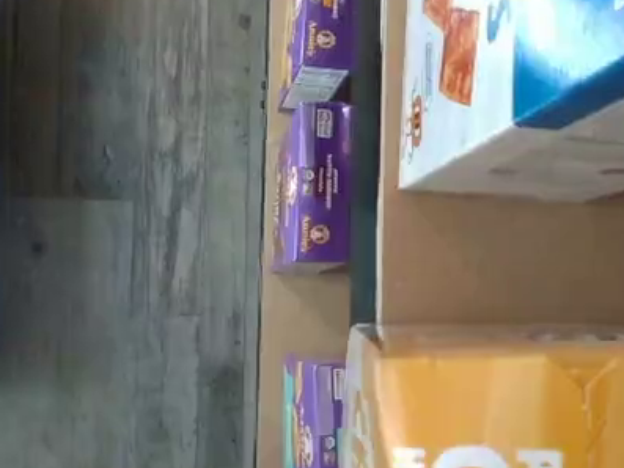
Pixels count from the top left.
Query: distance from camera to the spot at (260, 46), in millimeters? No need to be exact. Say it as you would aloud.
Result: One thousand ninety-one millimetres
Query: Looking at this photo, what's the depth of the spot at (186, 261), in millimeters? No need to be exact. Say it as you would aloud.
Result: One thousand sixty millimetres
Query: The spot at (293, 311) and the spot at (261, 109): distance, in millimeters? No need to be exact. Say it as you would aloud.
Result: Two hundred forty-two millimetres
Query: Let me know the depth of the spot at (135, 438). (Unit: millimeters) No need to be exact. Say it as you would aloud.
Result: One thousand thirty-six millimetres
Query: distance from camera to the spot at (195, 19), in millimeters? No need to be exact. Say it as you would aloud.
Result: One thousand eighty-four millimetres
Query: Judge whether the spot at (261, 109) lies more than 730 millimetres away from the camera.
Result: Yes
Query: Q: distance between the spot at (260, 46) and the spot at (186, 261), in millimeters? No need to be exact. Say it as you would aloud.
Result: Two hundred sixty millimetres
